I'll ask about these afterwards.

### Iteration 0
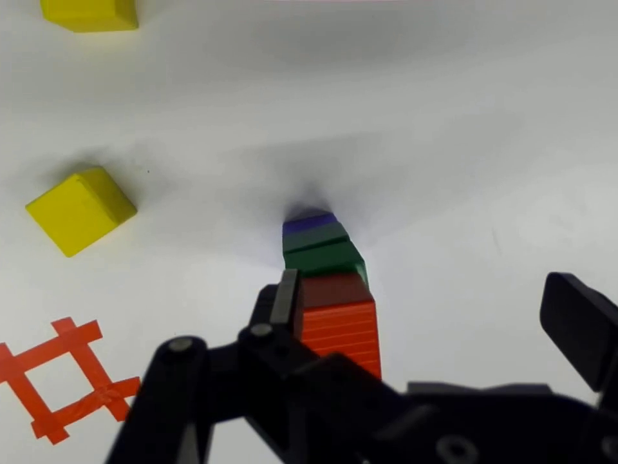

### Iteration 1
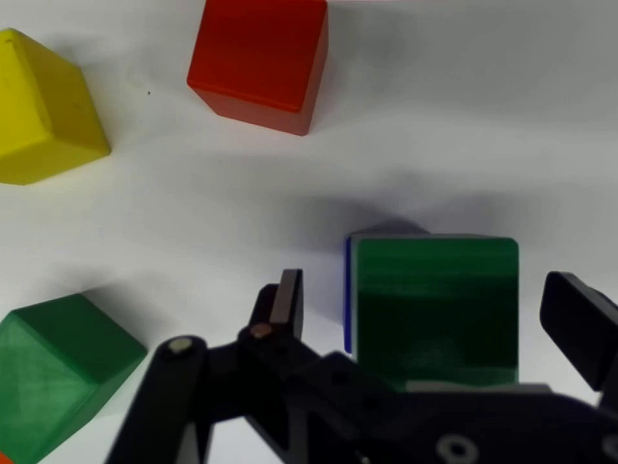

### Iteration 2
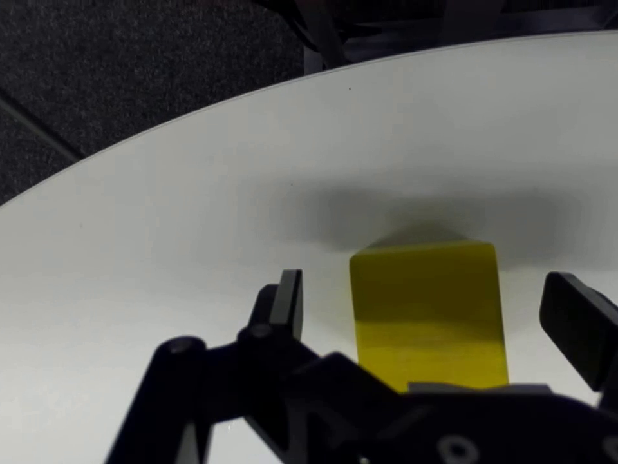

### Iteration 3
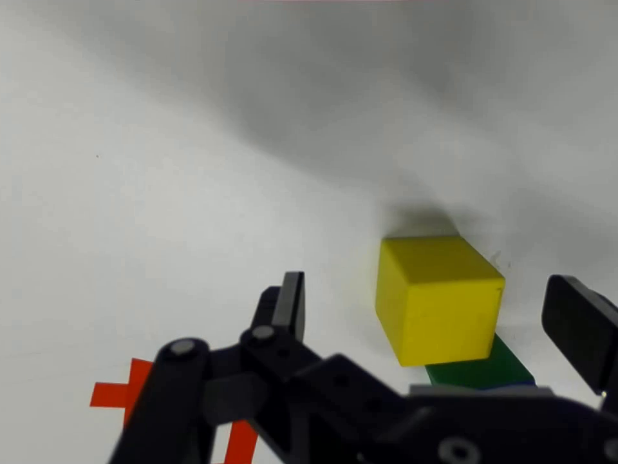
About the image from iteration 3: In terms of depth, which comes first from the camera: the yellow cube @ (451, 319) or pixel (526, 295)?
The yellow cube @ (451, 319)

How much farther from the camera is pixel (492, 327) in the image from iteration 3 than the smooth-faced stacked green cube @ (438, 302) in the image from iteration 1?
8.8 cm

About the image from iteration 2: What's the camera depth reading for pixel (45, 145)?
About 107.7 cm

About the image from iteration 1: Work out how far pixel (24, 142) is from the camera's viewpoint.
About 19.1 cm

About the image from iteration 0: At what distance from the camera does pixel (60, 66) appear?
About 37.3 cm

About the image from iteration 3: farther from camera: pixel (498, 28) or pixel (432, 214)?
Pixel (432, 214)

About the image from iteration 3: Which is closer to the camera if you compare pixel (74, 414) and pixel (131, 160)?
Pixel (131, 160)

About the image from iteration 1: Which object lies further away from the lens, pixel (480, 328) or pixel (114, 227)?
Pixel (114, 227)

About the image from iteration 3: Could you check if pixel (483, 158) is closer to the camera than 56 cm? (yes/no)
Yes

